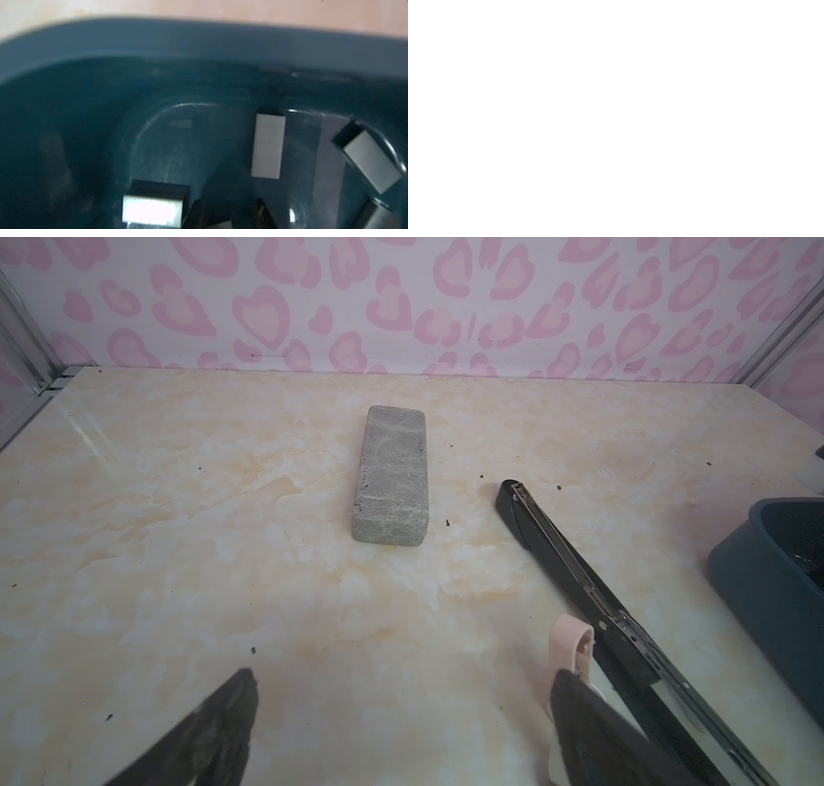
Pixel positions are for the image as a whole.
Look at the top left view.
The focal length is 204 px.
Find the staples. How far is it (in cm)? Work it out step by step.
Location: (268, 144)
Edges: (264, 178), (271, 114)
Size in pixels = sqrt((271 - 264)^2 + (178 - 114)^2) = 64 px
Real size: about 2.7 cm
Distance from the camera = focal length * real size / size in pixels = 204 * 2.7 / 64 = 8.6 cm
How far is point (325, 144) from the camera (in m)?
0.092
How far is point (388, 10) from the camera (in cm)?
9.1
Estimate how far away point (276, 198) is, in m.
0.095
